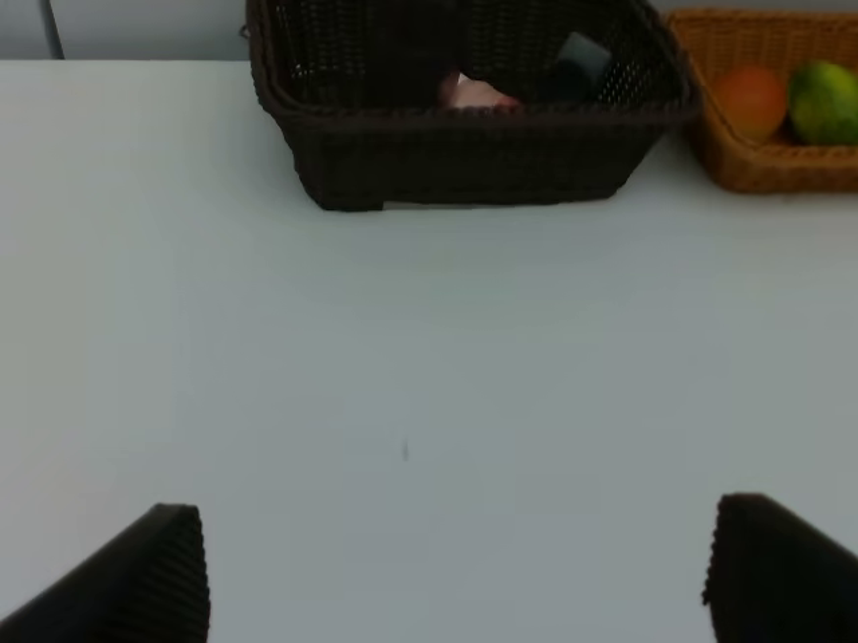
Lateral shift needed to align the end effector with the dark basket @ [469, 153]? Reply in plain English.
Approximately 2.1 centimeters to the right.
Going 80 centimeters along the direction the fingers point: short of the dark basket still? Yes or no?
no
